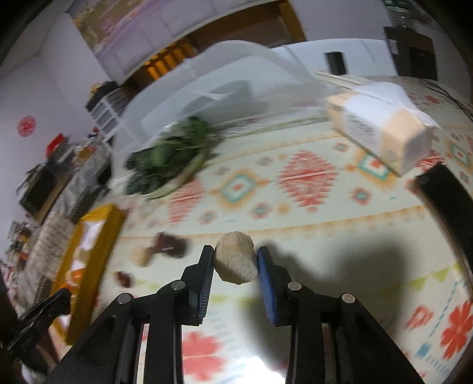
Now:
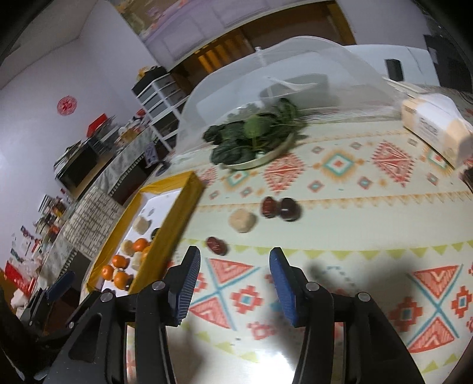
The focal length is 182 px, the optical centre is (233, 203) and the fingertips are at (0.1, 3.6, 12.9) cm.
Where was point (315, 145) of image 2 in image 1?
[222, 165]
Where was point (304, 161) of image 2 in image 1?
[204, 186]
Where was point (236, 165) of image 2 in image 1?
[146, 195]
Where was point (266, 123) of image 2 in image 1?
[169, 149]
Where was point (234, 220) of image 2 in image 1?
[133, 255]
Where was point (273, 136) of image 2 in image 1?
[176, 162]
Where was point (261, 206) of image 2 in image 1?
[153, 243]
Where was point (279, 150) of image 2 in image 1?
[185, 175]
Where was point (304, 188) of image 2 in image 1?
[196, 219]
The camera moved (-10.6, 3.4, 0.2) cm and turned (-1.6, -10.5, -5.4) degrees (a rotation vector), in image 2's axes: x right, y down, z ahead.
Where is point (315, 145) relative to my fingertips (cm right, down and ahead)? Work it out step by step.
Same point in image 1: (222, 165)
Lens distortion: too large to triangulate
Estimated depth ≈ 29.0 cm
Right of the camera ≈ 14.7 cm
Down from the camera ≈ -10.5 cm
From the fingertips = (right, down, depth) - fingertips = (14.7, -10.5, 29.0) - (0.1, 3.6, 12.9) = (14.6, -14.1, 16.1) cm
Between the fingers? no
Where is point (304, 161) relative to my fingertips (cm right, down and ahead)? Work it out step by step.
Same point in image 1: (204, 186)
Lens distortion: too large to triangulate
Estimated depth ≈ 27.8 cm
Right of the camera ≈ 11.6 cm
Down from the camera ≈ -7.1 cm
From the fingertips = (right, down, depth) - fingertips = (11.6, -7.1, 27.8) - (0.1, 3.6, 12.9) = (11.5, -10.7, 14.9) cm
Between the fingers? no
